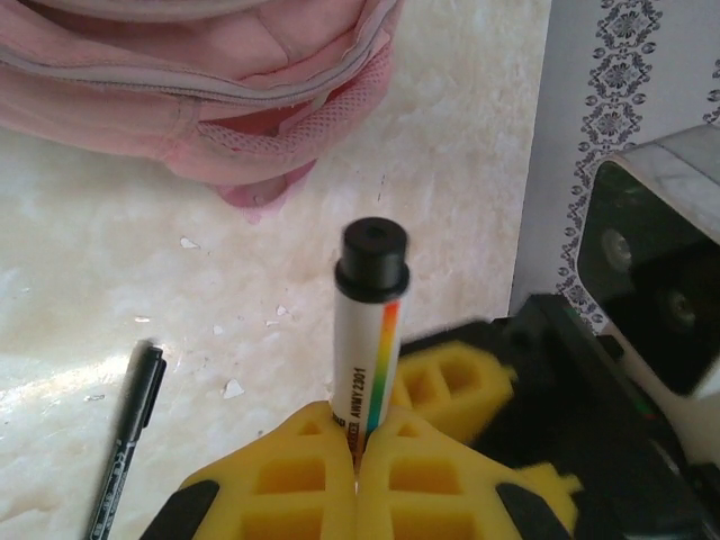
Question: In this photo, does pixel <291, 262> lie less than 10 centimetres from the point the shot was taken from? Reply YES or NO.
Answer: NO

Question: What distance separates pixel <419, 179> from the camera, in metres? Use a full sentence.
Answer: Pixel <419, 179> lies at roughly 0.386 metres from the camera.

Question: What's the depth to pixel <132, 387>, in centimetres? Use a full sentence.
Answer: In camera coordinates, pixel <132, 387> has a depth of 22.1 centimetres.

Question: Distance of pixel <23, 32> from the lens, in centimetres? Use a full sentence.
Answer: From the viewpoint of this photo, pixel <23, 32> is 11.7 centimetres away.

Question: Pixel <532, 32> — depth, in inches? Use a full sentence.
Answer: From the viewpoint of this photo, pixel <532, 32> is 20.1 inches away.

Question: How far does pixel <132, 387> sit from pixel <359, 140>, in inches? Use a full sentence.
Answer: Taking depth into account, pixel <359, 140> and pixel <132, 387> are 8.4 inches apart.

